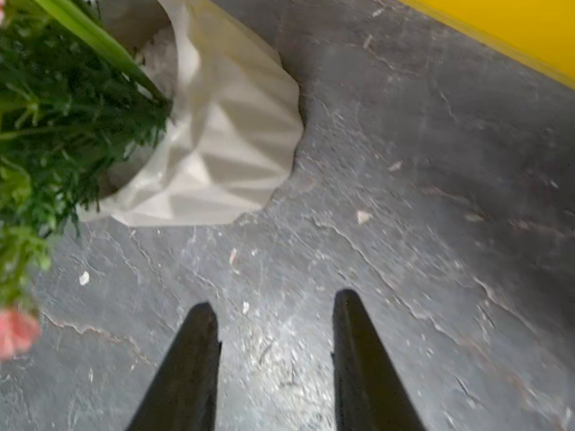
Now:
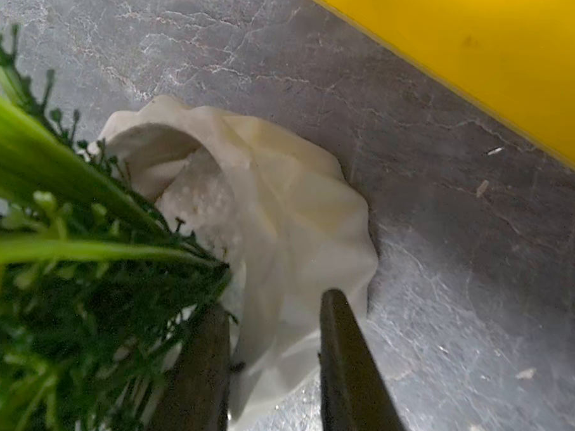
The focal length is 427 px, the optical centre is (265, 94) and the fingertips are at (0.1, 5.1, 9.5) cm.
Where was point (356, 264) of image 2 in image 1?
[281, 117]
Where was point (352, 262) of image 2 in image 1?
[276, 113]
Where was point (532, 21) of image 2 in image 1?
out of view
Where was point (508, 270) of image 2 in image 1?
[384, 96]
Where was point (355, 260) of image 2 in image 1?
[280, 114]
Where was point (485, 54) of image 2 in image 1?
out of view
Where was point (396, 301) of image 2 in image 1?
[308, 136]
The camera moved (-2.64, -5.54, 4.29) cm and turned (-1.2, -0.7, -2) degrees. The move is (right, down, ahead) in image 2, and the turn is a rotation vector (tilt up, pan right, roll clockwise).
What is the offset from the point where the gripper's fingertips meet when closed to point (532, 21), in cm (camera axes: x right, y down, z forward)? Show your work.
Match in image 1: out of view, so can't triangulate
Depth by eye ≈ 14.4 cm
Right of the camera ≈ 9.0 cm
Down from the camera ≈ -2.3 cm
From the fingertips = (right, down, depth) - fingertips = (9.0, -2.3, 14.4) - (0.1, 5.1, 9.5) = (8.9, -7.4, 4.9) cm
Between the fingers? no
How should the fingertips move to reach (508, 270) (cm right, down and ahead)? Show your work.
Match in image 1: (384, 96)
Lens distortion: small
Corrected for the turn = (384, 96) rotated by (1.2, 0.7, 2) degrees = (390, 91)
Disparity in y = 91 - 270 = -179 px
Pixels from centre = 91 - 94 = -3 px
Depth = (focal length * move down - pixels from centre * move ahead) / disparity = (427 * (-5.54) - (-3) * 4.29) / (-179) = (-2365.58 - (-12.87)) / (-179) = -2352.71 / (-179) = 13.1 cm
Right of the camera ≈ 7.4 cm
Down from the camera ≈ 5.1 cm
From the fingertips = (right, down, depth) - fingertips = (7.4, 5.1, 13.1) - (0.1, 5.1, 9.5) = (7.3, 0.0, 3.6) cm
Between the fingers? no
